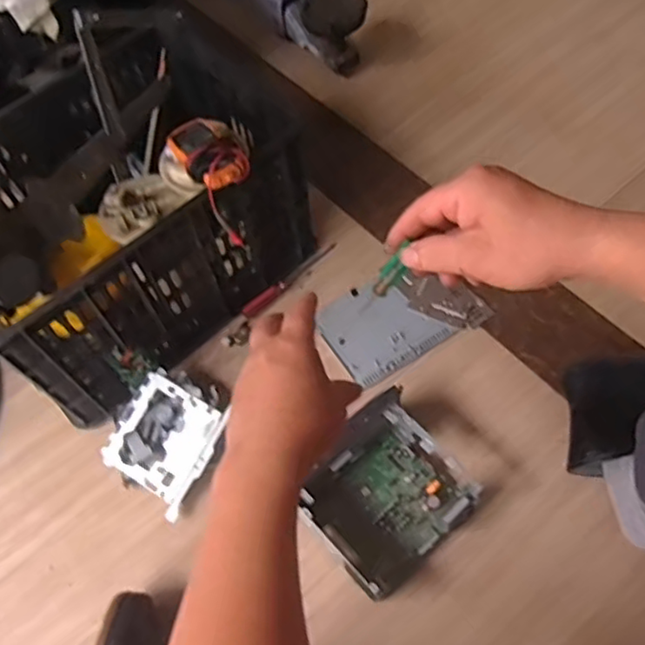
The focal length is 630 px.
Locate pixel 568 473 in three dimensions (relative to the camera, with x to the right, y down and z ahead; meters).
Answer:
(0.331, 0.202, 0.840)

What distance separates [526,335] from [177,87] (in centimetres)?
69.4

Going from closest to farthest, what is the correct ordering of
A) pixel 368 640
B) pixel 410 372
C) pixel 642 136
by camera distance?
pixel 368 640 < pixel 410 372 < pixel 642 136

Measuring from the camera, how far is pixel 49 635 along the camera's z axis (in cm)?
80.4

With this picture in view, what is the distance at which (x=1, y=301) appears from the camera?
2.453ft

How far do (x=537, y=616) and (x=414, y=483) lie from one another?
0.721 ft

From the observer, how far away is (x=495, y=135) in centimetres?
126.7

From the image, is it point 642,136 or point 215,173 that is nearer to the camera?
point 215,173

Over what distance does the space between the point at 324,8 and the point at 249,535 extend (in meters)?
1.107

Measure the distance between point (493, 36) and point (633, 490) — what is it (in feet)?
3.023

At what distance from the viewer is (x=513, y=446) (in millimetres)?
872

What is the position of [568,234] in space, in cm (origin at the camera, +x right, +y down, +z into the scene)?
(14.3, -5.1, 36.5)

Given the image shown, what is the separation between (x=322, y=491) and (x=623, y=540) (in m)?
0.391

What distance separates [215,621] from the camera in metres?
0.302

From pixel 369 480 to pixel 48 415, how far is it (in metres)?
0.505

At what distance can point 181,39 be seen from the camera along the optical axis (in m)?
0.961

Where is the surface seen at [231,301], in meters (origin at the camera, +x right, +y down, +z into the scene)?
(-0.145, -0.034, 1.002)

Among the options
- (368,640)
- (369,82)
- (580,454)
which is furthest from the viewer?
(369,82)

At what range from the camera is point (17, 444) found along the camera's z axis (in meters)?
0.955

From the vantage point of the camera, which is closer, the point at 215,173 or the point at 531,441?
the point at 215,173

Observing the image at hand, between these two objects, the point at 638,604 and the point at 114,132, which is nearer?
the point at 638,604

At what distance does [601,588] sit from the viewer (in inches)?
31.27

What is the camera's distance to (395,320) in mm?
975
